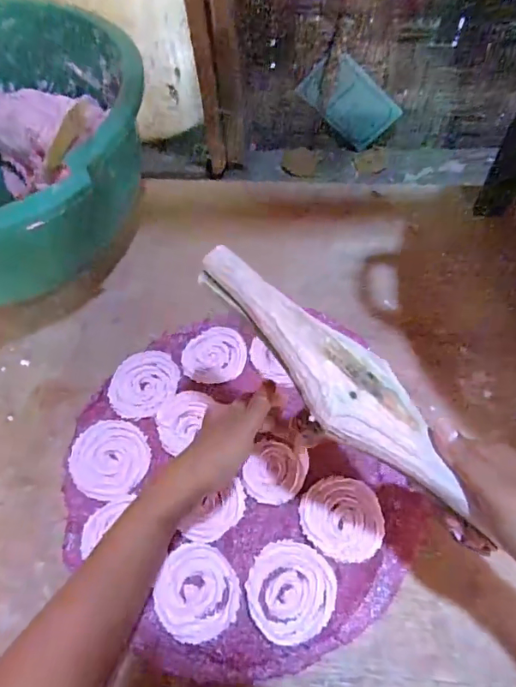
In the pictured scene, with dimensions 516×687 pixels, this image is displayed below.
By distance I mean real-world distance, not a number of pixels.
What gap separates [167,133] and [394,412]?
709mm

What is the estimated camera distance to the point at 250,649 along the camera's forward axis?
0.413 meters

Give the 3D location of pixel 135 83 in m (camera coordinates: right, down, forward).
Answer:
(-0.136, -0.289, 0.536)

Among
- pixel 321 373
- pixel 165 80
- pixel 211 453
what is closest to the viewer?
pixel 321 373

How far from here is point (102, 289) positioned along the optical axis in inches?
24.87

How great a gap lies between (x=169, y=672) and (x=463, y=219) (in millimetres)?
607

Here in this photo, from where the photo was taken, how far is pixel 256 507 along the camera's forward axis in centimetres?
47.0

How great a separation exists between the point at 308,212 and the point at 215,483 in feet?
1.613

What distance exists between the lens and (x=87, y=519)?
468 millimetres

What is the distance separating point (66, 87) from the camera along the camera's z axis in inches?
28.32

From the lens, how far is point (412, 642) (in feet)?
1.351

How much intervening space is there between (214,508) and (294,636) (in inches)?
5.07

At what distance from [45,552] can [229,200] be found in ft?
1.718

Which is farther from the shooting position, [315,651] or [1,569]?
[1,569]

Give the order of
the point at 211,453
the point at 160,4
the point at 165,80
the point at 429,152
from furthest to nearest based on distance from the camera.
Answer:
1. the point at 429,152
2. the point at 165,80
3. the point at 160,4
4. the point at 211,453

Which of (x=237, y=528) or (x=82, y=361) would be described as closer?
(x=237, y=528)

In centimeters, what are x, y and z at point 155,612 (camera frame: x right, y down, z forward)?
(-9.0, 23.6, 42.4)

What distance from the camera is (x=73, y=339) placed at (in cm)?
60.3

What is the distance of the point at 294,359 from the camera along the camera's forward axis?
0.346m

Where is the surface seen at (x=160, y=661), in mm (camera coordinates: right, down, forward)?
(-83, 270, 410)

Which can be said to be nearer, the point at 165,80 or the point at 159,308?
the point at 159,308

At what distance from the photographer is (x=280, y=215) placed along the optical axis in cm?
74.4

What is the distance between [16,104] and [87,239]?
33.2cm
